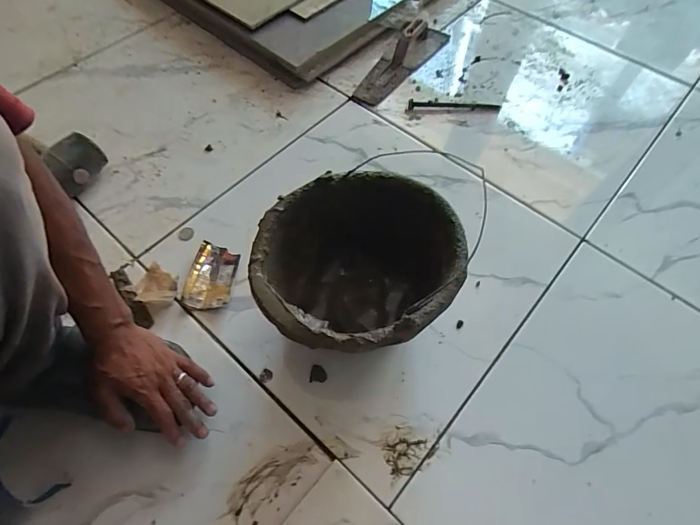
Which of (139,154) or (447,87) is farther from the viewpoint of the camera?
(447,87)

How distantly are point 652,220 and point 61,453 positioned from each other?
0.935 m

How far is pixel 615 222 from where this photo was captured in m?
0.663

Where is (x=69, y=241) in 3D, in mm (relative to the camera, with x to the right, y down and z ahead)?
(-286, -21, 401)

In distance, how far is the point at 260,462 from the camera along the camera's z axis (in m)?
0.477

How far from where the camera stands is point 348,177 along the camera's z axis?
0.491m

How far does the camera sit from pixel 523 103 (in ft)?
2.654

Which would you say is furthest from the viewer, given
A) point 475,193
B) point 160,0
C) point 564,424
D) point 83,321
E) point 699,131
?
point 160,0

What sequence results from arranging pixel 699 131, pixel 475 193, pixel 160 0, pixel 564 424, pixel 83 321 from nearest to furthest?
pixel 83 321 → pixel 564 424 → pixel 475 193 → pixel 699 131 → pixel 160 0

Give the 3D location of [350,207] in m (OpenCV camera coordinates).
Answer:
(0.001, -0.070, 0.507)

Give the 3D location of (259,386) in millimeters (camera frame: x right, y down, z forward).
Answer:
(-120, 165, 522)

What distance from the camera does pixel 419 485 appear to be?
1.535ft

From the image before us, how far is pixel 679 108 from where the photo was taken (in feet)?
2.661

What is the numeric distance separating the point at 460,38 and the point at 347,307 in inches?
28.05

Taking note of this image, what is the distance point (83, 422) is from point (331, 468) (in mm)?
315

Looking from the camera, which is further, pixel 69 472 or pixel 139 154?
pixel 139 154

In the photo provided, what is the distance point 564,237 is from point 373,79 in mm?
507

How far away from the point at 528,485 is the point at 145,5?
1214 mm

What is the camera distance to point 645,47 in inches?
35.71

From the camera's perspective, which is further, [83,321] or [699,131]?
[699,131]

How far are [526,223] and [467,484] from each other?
1.350 feet

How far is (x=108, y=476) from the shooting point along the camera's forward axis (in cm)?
46.7

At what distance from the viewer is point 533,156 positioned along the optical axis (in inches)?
28.99
